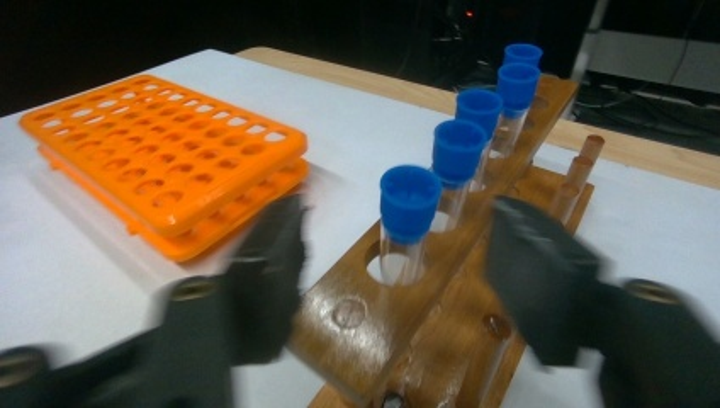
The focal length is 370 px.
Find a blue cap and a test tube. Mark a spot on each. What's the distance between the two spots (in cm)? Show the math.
Blue cap: pixel (518, 75), depth ≈ 15.6 cm
Test tube: pixel (411, 187), depth ≈ 10.1 cm
Gap across the image ≈ 7.3 cm
Depth gap = 15.6 - 10.1 = 5.5 cm
Straight-line distance = √(gap across the image² + depth gap²) = √(7.3² + 5.5²) = 9.1 cm
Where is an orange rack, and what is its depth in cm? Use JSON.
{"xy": [184, 160], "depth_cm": 25.6}
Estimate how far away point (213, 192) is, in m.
0.226
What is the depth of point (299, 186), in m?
0.307
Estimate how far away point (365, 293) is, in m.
0.120
